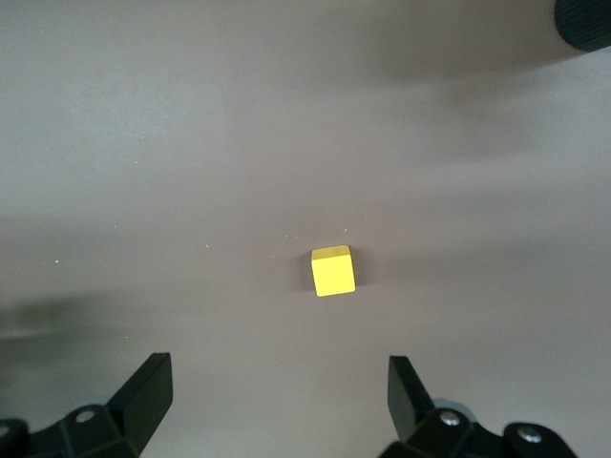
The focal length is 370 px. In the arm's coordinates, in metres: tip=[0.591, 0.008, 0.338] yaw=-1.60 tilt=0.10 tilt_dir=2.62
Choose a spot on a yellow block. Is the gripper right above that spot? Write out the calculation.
Yellow block: pixel (331, 262)
Where the gripper would land: (309, 224)
Error right in the picture ≈ 0.029 m
Error up in the picture ≈ -0.039 m
Picture right, in the arm's axes = (cos(yaw), sin(yaw)) = (cos(-1.60), sin(-1.60)) = (-0.029, -1.000)
Picture up, in the arm's axes = (-sin(yaw), cos(yaw)) = (1.000, -0.029)
Move = error right * picture right + error up * picture up = 0.029 * (-0.029, -1.000) + (-0.039) * (1.000, -0.029) = (-0.040, -0.028) m
New position = tip + move = (0.591, 0.008) + (-0.040, -0.028) = (0.551, -0.020) m
Distance to move = sqrt((-0.040)^2 + (-0.028)^2) = 0.049 m
Lined up (within 0.02 m)? 0.049 >= 0.02, so no
